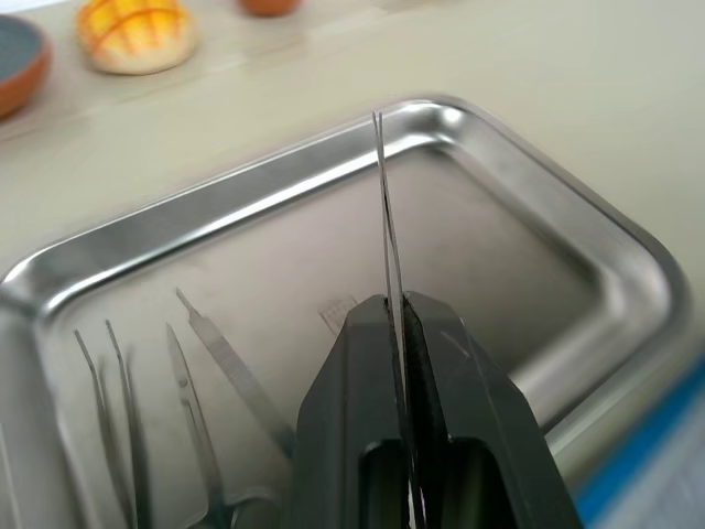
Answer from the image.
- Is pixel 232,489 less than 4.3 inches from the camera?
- No.
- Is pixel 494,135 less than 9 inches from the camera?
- No.
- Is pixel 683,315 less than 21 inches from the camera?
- Yes.
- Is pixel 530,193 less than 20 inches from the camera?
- Yes.
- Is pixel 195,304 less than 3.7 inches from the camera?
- No.
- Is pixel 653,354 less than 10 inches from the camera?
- Yes.
